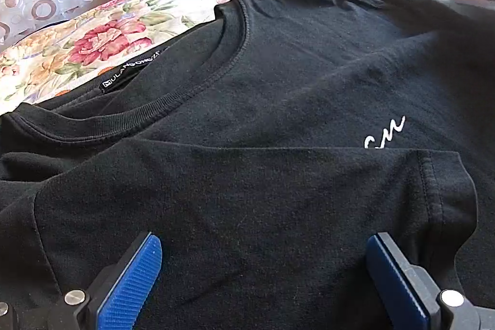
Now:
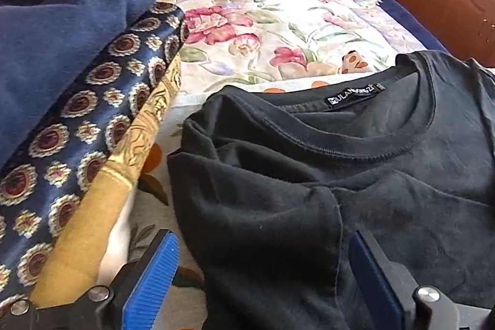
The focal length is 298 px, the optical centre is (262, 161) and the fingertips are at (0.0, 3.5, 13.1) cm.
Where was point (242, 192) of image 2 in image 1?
out of view
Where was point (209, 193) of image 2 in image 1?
out of view
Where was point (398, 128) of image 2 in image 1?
[178, 88]
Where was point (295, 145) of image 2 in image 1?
[53, 142]
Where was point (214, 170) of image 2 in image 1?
out of view
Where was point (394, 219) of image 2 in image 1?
[117, 198]
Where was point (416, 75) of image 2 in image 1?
[219, 22]
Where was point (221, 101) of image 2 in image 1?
[0, 122]
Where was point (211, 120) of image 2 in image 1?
out of view
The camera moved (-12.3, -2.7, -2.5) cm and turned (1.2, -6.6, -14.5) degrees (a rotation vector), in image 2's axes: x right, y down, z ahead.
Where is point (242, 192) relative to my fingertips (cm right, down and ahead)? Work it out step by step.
In image 1: out of view, so can't triangulate
Depth by eye ~ 14.0 cm
Right of the camera = (x - centre x) * depth / focal length = (242 - 262) * 14.0 / 298 = -0.9 cm
Down from the camera = (y - centre y) * depth / focal length = (192 - 161) * 14.0 / 298 = 1.5 cm
Offset = (right, down, depth) - fingertips = (-0.9, 1.5, 14.0) - (0.0, 3.5, 13.1) = (-0.9, -2.0, 0.9) cm
Would the fingertips close on that exact spot? maybe
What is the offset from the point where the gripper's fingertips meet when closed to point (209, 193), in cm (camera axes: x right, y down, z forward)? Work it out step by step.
In image 1: out of view, so can't triangulate
Depth by eye ~ 14.6 cm
Right of the camera = (x - centre x) * depth / focal length = (209 - 262) * 14.6 / 298 = -2.6 cm
Down from the camera = (y - centre y) * depth / focal length = (193 - 161) * 14.6 / 298 = 1.6 cm
Offset = (right, down, depth) - fingertips = (-2.6, 1.6, 14.6) - (0.0, 3.5, 13.1) = (-2.6, -1.9, 1.5) cm
Would the fingertips close on that exact spot? no
